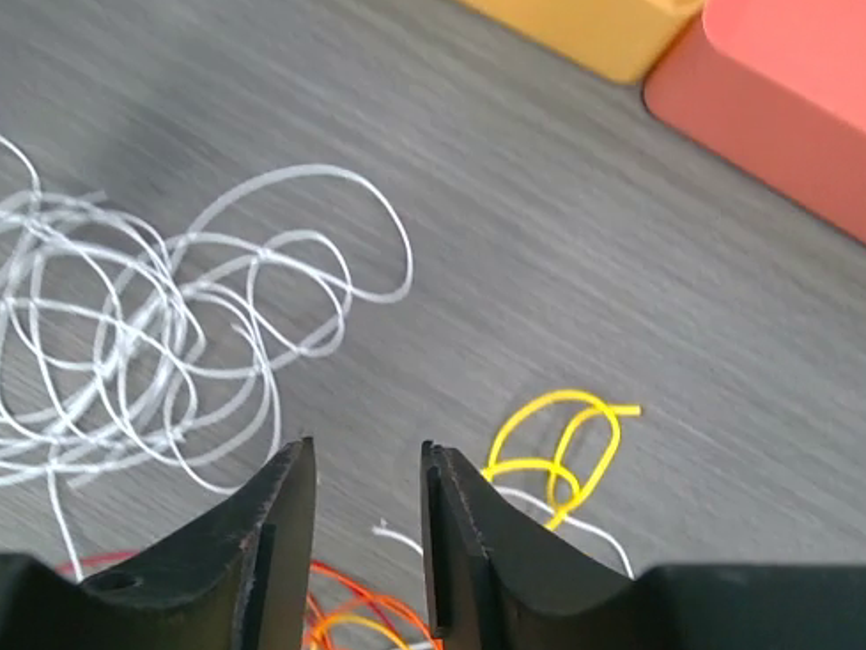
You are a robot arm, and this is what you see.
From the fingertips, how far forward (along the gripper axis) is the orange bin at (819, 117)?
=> 0.186 m.
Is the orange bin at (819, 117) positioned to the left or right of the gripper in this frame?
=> Right.
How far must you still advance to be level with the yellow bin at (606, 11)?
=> 0.235 m.
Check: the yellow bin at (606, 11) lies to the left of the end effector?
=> No.
